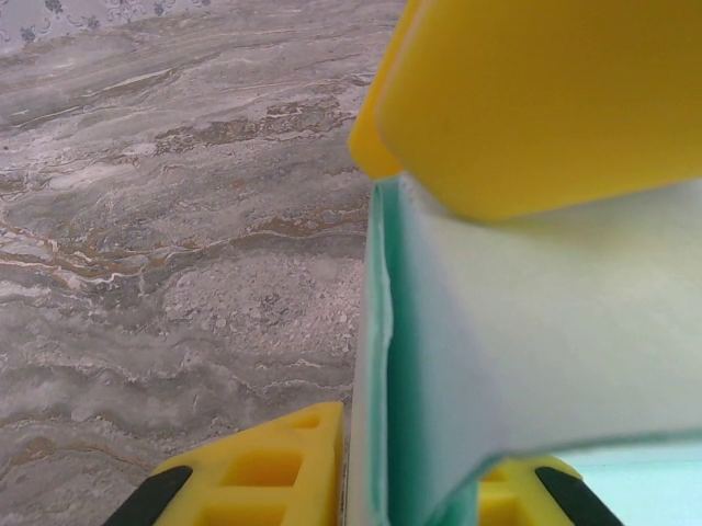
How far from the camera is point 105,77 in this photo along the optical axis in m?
0.30

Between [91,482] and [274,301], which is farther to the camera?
[274,301]

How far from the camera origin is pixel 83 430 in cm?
13.1

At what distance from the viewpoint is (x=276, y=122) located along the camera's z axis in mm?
268

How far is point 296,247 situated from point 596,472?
136 mm

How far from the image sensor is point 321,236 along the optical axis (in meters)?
0.20

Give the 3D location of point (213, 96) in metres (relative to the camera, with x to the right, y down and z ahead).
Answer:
(-0.095, -0.111, 0.286)

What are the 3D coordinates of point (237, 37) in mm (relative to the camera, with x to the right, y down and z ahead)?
(-101, -192, 363)

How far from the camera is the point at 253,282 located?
17.6cm

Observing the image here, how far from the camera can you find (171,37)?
35.4 centimetres

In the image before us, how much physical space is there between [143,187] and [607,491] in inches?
8.87

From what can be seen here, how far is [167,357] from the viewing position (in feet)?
0.49

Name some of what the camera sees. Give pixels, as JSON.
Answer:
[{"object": "paper box", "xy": [527, 329]}]

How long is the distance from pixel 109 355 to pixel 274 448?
107 millimetres

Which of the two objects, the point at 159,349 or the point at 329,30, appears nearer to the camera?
the point at 159,349

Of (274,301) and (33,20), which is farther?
(33,20)

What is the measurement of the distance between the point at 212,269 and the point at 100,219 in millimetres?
64

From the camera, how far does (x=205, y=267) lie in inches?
7.08
